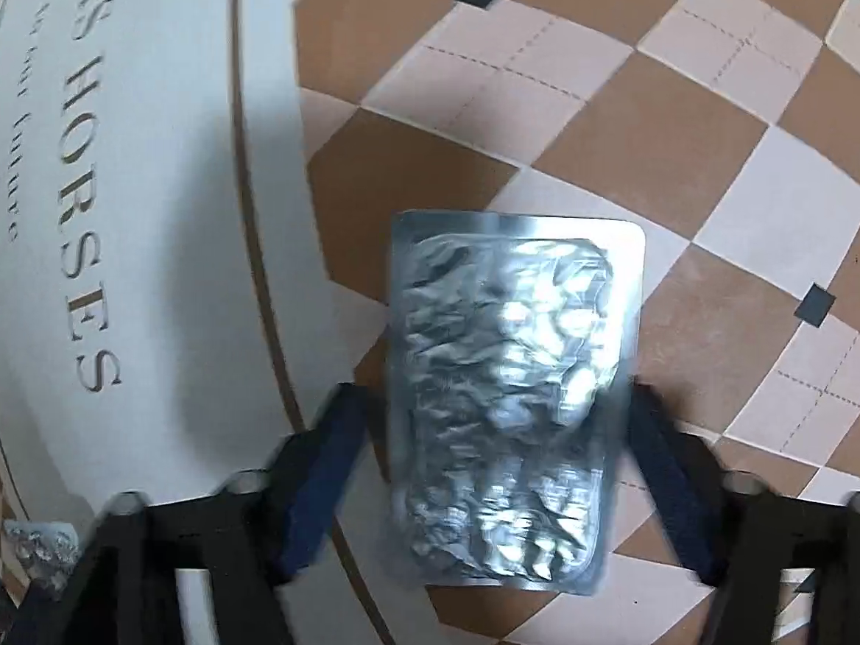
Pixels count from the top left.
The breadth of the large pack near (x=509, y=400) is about 61 millimeters.
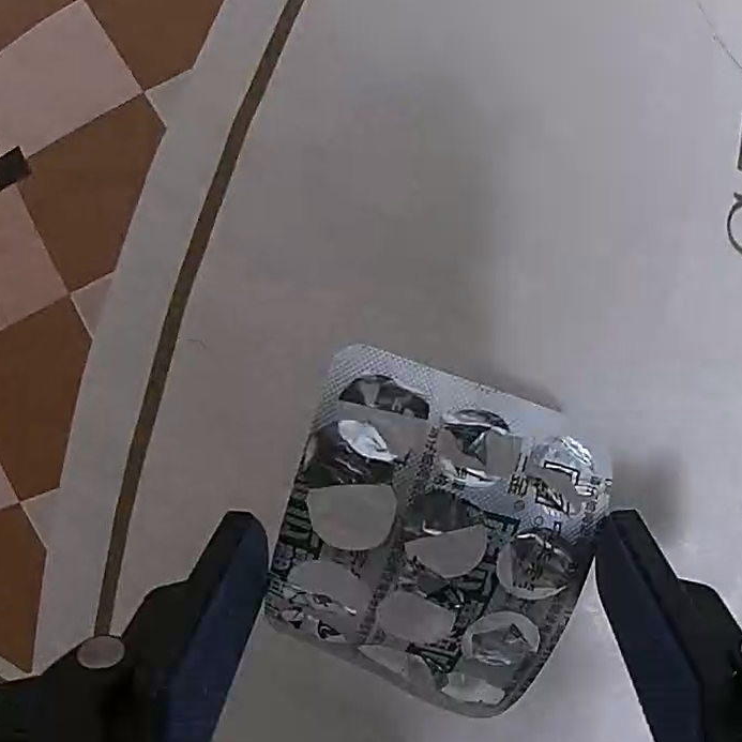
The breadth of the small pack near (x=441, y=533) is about 53 millimeters.
